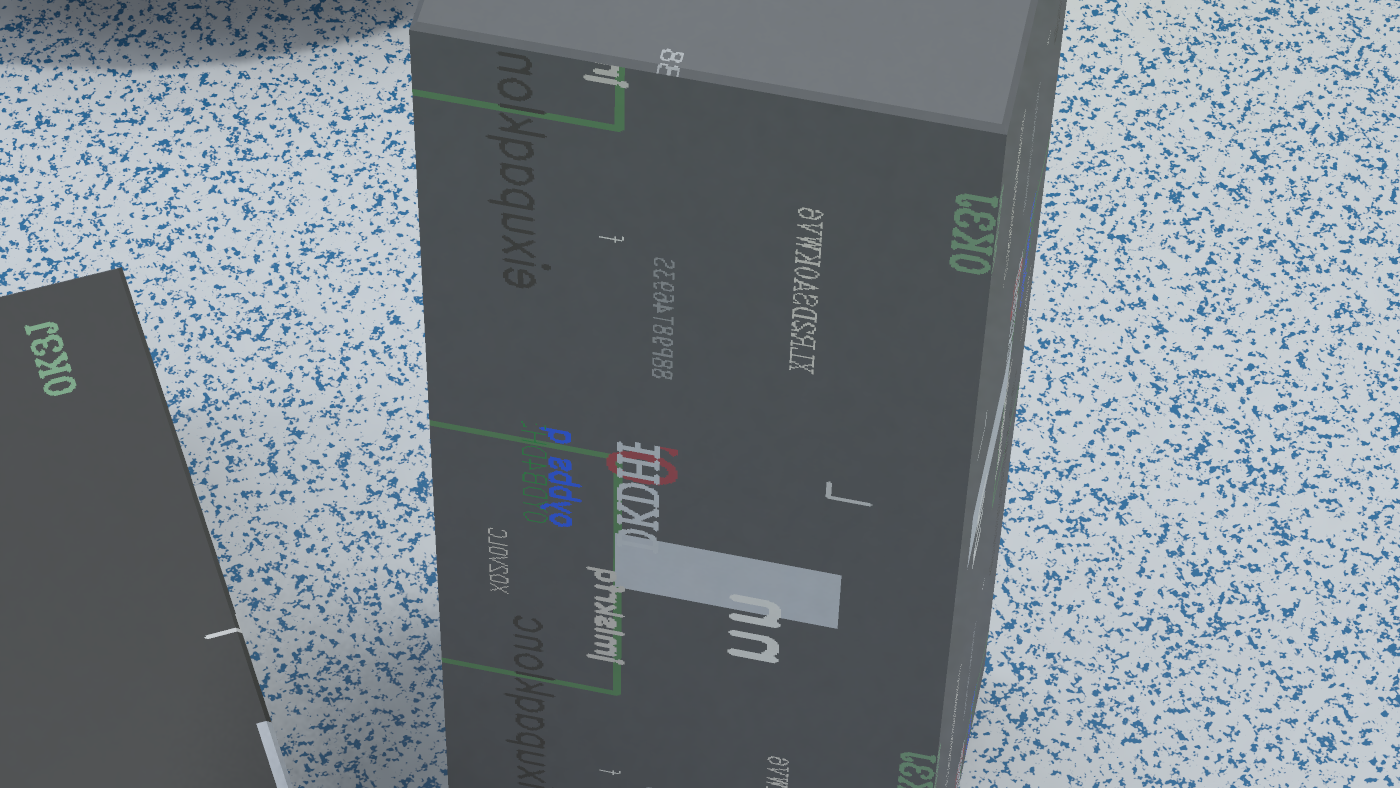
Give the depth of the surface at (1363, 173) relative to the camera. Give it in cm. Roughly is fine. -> 79 centimeters
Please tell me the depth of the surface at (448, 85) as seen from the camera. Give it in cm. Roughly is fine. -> 53 centimeters
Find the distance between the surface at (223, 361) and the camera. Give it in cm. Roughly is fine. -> 76 centimeters
